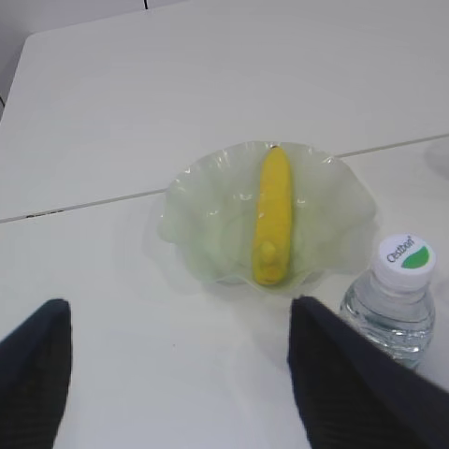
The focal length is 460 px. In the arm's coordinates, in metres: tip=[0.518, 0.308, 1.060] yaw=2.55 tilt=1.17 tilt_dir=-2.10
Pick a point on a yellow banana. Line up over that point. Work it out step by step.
Yellow banana: pixel (270, 252)
Spot straight below the gripper: below the picture
Gap right in the picture ≈ 0.054 m
Gap up in the picture ≈ 0.194 m
Picture right, in the arm's axes = (cos(yaw), sin(yaw)) = (cos(2.55), sin(2.55)) = (-0.830, 0.558)
Picture up, in the arm's axes = (-sin(yaw), cos(yaw)) = (-0.558, -0.830)
Move = gap right × picture right + gap up × picture up = 0.054 × (-0.830, 0.558) + 0.194 × (-0.558, -0.830) = (-0.153, -0.131) m
Goal = tip + move = (0.518, 0.308) + (-0.153, -0.131) = (0.365, 0.177) m
Distance to move = √((-0.153)² + (-0.131)²) = 0.201 m
Lined up before the move (within 0.02 m)? 0.201 ≥ 0.02, so no
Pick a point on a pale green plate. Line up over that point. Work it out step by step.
Pale green plate: pixel (209, 220)
Spot straight below the gripper: below the picture
Gap right in the picture ≈ 0.001 m
Gap up in the picture ≈ 0.315 m
Picture right, in the arm's axes = (cos(yaw), sin(yaw)) = (cos(2.55), sin(2.55)) = (-0.830, 0.558)
Picture up, in the arm's axes = (-sin(yaw), cos(yaw)) = (-0.558, -0.830)
Move = gap right × picture right + gap up × picture up = 0.001 × (-0.830, 0.558) + 0.315 × (-0.558, -0.830) = (-0.177, -0.261) m
Goal = tip + move = (0.518, 0.308) + (-0.177, -0.261) = (0.341, 0.047) m
Distance to move = √((-0.177)² + (-0.261)²) = 0.315 m
Lined up before the move (within 0.02 m)? 0.315 ≥ 0.02, so no
